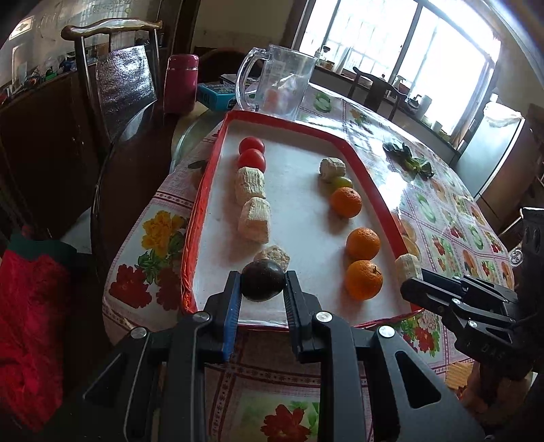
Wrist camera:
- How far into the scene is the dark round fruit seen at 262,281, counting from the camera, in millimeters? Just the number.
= 111
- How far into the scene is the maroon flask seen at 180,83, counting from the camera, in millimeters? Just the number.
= 326
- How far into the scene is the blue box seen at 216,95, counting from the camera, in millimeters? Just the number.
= 325
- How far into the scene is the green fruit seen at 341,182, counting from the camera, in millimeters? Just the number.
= 242
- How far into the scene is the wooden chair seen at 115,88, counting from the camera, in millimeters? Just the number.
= 379
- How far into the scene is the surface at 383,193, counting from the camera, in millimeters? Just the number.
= 306
